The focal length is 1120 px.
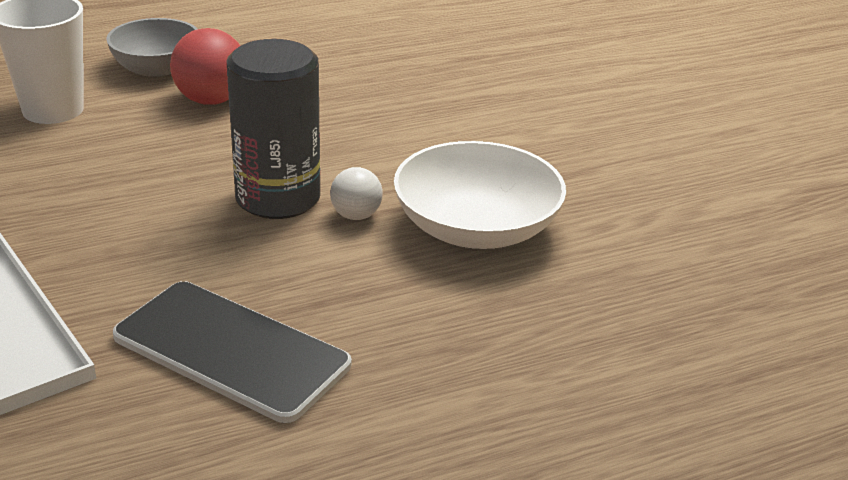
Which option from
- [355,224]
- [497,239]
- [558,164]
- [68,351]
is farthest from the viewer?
[558,164]

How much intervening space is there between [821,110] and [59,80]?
0.682 m

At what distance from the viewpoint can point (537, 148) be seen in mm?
958

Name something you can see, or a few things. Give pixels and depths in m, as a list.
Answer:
- ball (356,193): 0.828 m
- phone (234,350): 0.709 m

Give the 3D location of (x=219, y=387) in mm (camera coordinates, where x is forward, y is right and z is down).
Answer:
(683, -125, 90)

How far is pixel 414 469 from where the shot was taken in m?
0.642

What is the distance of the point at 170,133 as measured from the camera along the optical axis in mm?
954

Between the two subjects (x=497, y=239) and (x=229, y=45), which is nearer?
(x=497, y=239)

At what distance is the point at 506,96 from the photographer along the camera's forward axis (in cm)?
103.7

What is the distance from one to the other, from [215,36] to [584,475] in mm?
524

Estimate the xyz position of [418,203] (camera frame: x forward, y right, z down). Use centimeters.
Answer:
(85.6, -0.4, -2.8)

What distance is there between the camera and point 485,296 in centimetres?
78.1

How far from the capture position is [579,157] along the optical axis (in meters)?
0.948

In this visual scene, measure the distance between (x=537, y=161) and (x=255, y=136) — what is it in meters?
0.219

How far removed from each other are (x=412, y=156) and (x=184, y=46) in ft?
0.794

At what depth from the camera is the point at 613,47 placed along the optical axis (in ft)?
3.733

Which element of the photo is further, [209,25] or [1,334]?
[209,25]

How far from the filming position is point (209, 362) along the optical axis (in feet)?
2.293
